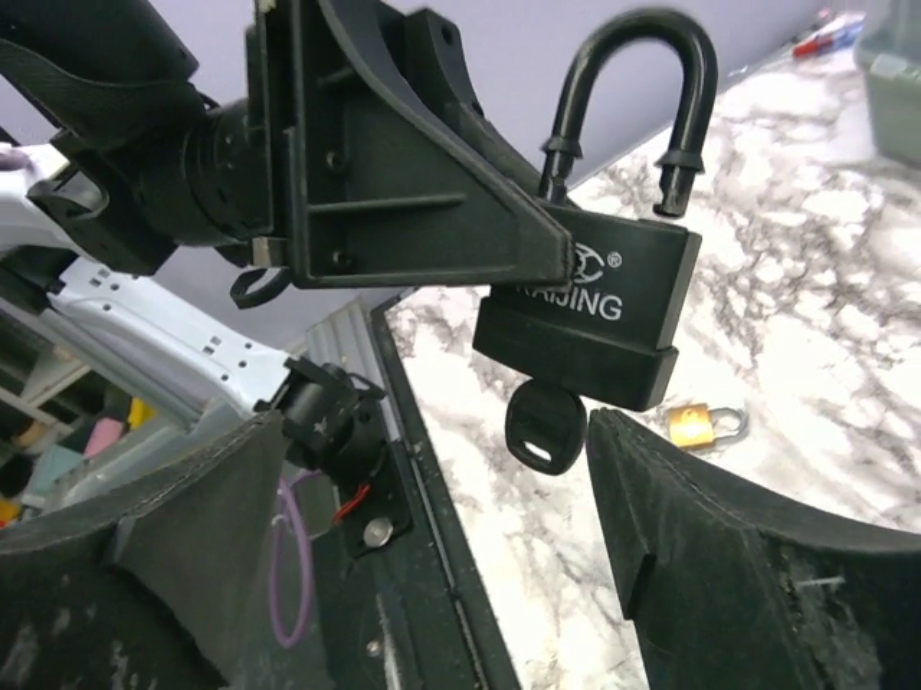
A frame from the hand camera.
Operator: If I push the small brass padlock @ (x=692, y=423) from its left side, will it move away from the centre or toward the centre of the photo?
Robot: Away from the centre
Operator: If a fog effect that thickens with distance were added to this image, which of the small brass padlock @ (x=692, y=423) or the black padlock @ (x=593, y=338) would look more washed out?
Robot: The small brass padlock
Operator: If the gripper moves left in the camera's view, relative to the small brass padlock @ (x=692, y=423) is it heading away from it or toward it?
Robot: Away from it
Operator: Pulled directly away from the camera, would the small brass padlock @ (x=692, y=423) lead the way ahead of the black padlock @ (x=593, y=338)?
Robot: Yes
